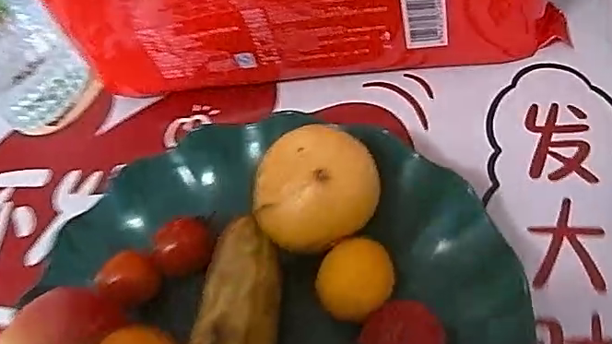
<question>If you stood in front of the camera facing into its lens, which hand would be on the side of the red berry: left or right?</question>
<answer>Left.</answer>
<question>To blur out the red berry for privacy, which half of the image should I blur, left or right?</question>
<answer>Right.</answer>
